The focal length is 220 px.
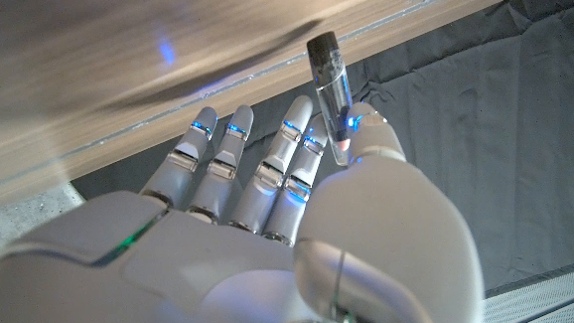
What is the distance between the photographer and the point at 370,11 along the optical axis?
0.545 feet

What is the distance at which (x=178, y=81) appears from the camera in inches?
5.46

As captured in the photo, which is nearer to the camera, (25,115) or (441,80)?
(25,115)

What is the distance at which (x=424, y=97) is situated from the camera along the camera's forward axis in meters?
0.610

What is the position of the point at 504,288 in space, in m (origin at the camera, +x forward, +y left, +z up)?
(0.773, -0.748, -0.406)

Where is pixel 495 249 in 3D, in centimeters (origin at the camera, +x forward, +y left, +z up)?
(73.8, -67.8, -26.9)

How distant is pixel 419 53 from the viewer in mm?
577

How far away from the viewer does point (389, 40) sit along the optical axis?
0.361m

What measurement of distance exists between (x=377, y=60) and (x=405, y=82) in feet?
0.322

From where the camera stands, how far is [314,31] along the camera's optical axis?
15.5 cm

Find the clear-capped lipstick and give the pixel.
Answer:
(332, 87)

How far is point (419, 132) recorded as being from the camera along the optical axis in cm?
63.6

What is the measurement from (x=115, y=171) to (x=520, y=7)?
106.5 centimetres

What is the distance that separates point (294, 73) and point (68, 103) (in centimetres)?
23.5

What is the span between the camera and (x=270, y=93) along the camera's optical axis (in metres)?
0.402

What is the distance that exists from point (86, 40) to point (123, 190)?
62.0 cm

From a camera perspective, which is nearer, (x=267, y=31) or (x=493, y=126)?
(x=267, y=31)

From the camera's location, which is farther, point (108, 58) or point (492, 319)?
point (492, 319)
